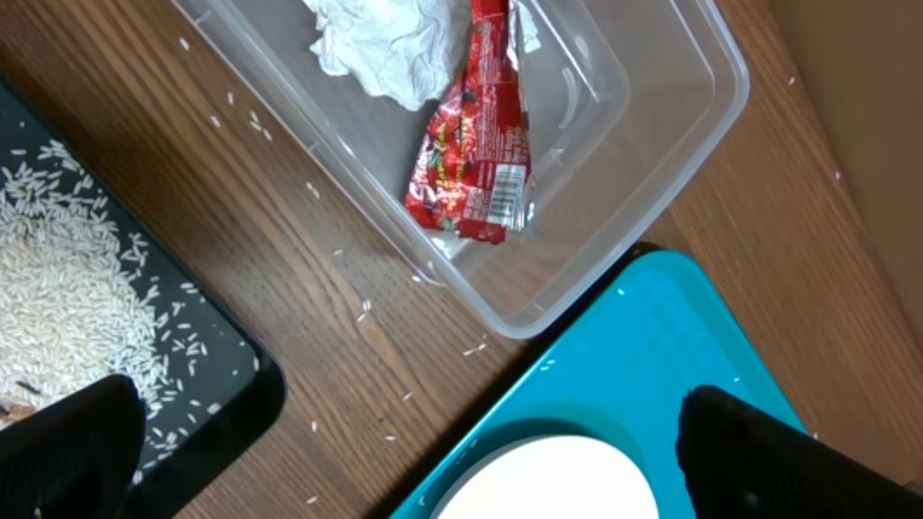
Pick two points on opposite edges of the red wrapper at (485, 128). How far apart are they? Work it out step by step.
Real size ≈ 11.1 cm
Endpoints: (458, 234), (511, 31)
Apparent size = √((511 − 458)² + (234 − 31)²) = 210 px
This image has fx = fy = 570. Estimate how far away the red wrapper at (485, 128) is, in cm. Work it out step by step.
Depth = focal length × real size ÷ apparent size = 570 × 11.1 ÷ 210 = 30.1 cm
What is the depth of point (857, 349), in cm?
48.7
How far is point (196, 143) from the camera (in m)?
0.288
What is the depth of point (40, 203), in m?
0.263
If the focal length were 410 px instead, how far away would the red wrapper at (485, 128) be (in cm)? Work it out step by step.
Depth = focal length × real size ÷ apparent size = 410 × 11.1 ÷ 210 = 21.7 cm
